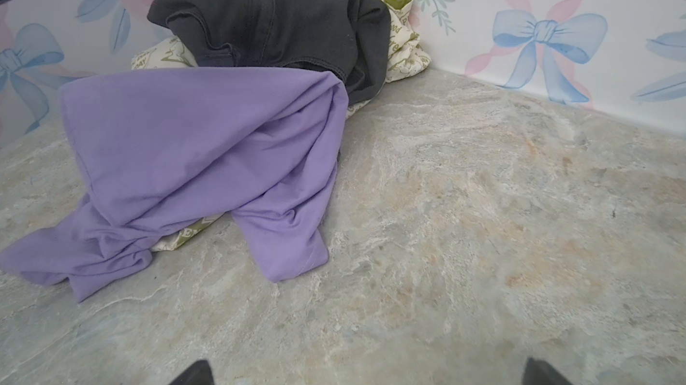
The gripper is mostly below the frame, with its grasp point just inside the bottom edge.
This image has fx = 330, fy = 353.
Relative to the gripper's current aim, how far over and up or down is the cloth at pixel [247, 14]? Go 15.5 cm to the left and 8.9 cm up.
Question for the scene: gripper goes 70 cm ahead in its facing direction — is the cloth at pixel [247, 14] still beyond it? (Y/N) N.
